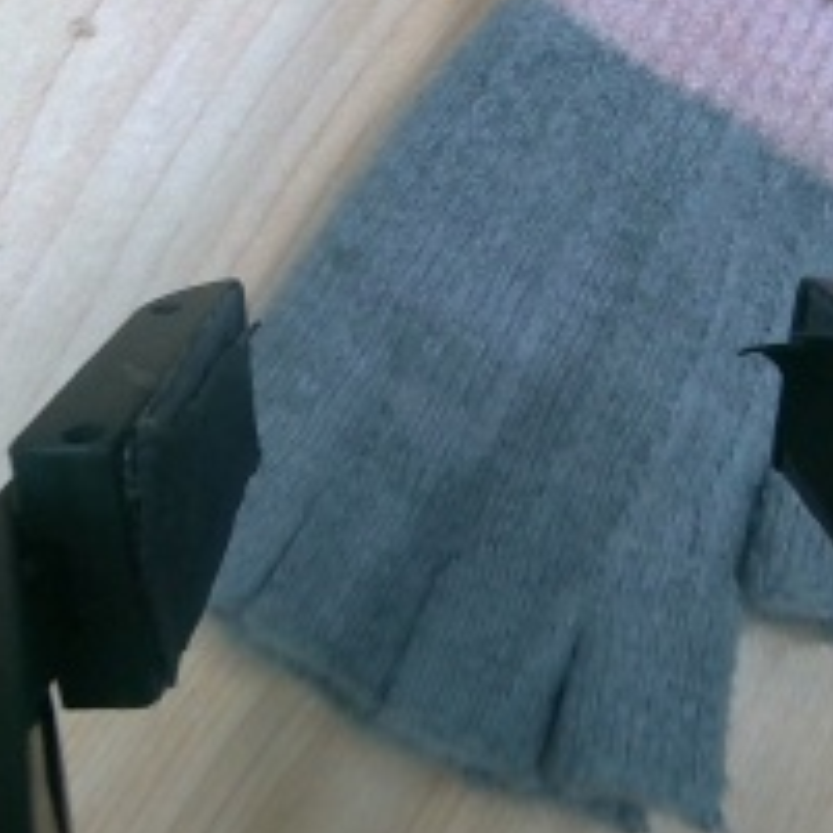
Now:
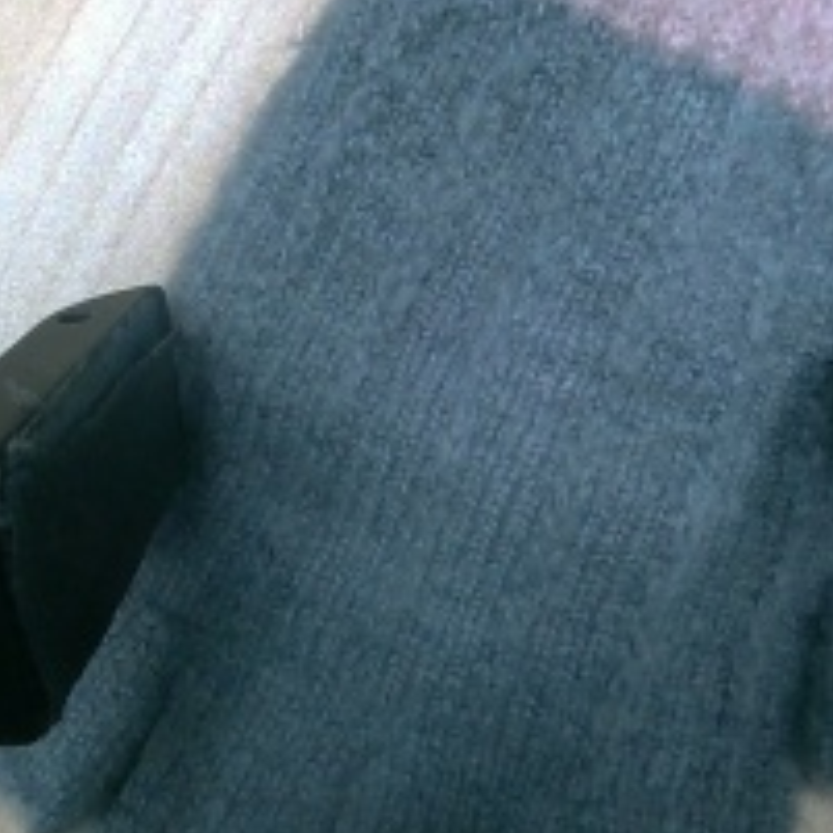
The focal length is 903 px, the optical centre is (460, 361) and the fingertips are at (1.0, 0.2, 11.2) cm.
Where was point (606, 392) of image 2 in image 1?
[633, 310]
